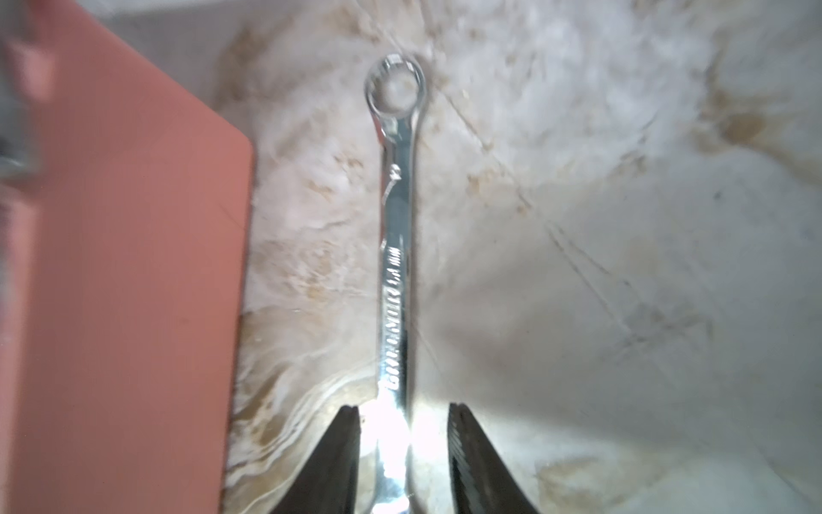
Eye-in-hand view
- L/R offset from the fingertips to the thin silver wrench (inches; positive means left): +0.2
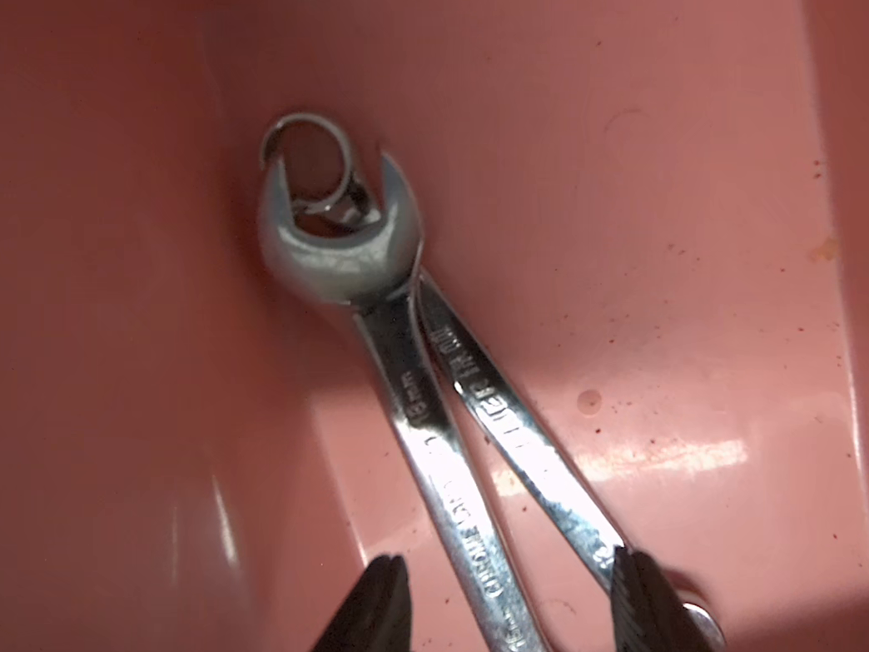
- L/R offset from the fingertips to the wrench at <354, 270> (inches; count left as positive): +1.4
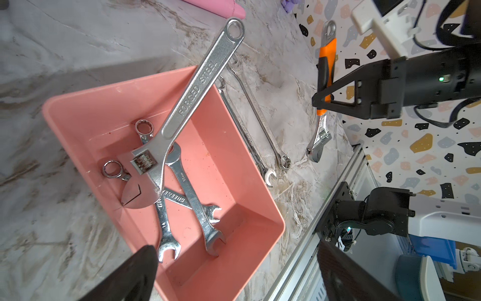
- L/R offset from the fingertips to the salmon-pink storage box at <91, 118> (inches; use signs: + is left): +5.7
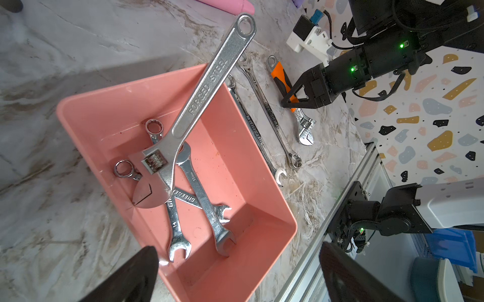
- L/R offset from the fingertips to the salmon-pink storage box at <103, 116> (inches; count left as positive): +5.3
